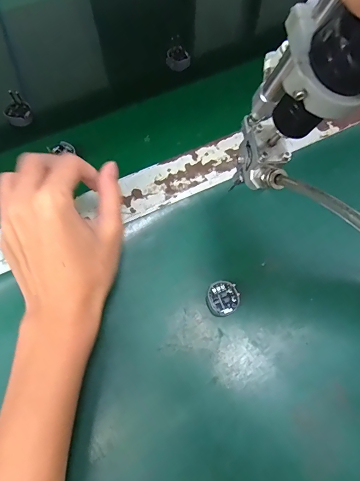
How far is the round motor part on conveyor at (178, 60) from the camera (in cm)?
41.6
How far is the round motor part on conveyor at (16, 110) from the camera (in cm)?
37.2
